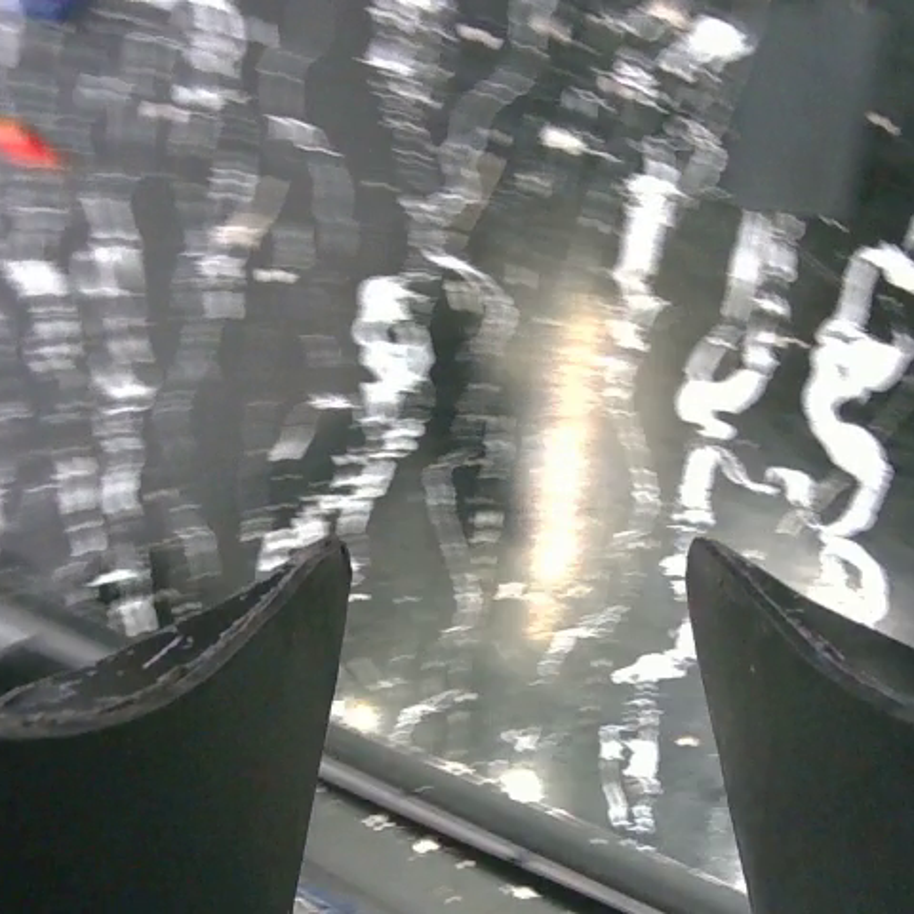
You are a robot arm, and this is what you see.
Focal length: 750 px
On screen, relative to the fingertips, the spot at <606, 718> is lower.
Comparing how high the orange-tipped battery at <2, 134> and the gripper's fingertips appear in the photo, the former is higher.
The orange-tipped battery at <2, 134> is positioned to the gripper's left.
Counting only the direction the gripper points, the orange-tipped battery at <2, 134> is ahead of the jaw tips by 28.9 centimeters.
